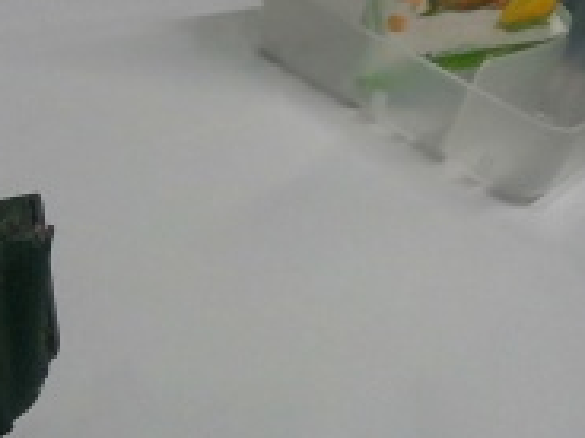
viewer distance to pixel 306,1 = 0.410 m
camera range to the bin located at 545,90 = 0.463 m
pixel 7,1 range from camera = 0.429 m
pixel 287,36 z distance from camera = 0.432 m
